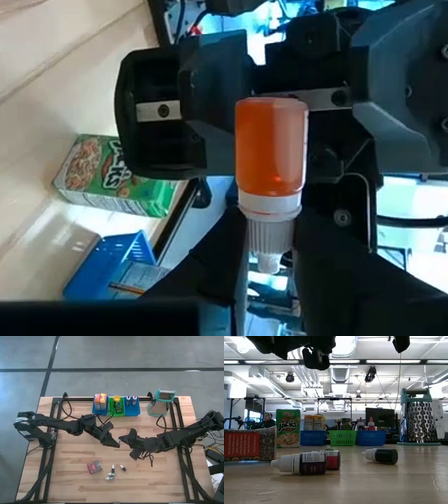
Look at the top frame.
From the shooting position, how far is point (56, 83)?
1.294ft

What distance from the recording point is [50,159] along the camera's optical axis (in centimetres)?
39.7

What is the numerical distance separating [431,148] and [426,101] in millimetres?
16

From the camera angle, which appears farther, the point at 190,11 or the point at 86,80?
the point at 190,11

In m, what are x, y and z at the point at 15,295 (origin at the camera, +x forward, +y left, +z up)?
(0.372, 0.205, -0.126)

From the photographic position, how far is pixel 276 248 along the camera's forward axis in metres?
0.10

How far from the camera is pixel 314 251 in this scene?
7.8cm

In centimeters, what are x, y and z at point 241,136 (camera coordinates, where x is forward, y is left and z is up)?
(9.7, -0.5, 0.8)

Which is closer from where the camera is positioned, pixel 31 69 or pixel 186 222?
pixel 31 69

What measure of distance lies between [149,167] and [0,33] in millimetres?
245

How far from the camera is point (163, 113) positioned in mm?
175

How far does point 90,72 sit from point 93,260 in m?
0.23

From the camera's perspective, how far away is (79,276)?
1.453ft

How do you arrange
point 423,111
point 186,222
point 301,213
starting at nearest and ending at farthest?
1. point 301,213
2. point 423,111
3. point 186,222

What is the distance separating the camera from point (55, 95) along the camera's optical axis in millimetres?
393

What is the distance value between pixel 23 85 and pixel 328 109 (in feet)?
1.04

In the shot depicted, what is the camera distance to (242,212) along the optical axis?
9.9 centimetres

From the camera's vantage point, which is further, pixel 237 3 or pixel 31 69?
pixel 237 3

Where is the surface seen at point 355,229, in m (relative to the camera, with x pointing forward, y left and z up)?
(0.173, -0.063, -0.029)

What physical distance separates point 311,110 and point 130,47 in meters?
0.42

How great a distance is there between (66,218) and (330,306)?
0.41m

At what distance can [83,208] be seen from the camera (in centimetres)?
45.5

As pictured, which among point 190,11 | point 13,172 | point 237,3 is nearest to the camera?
point 13,172
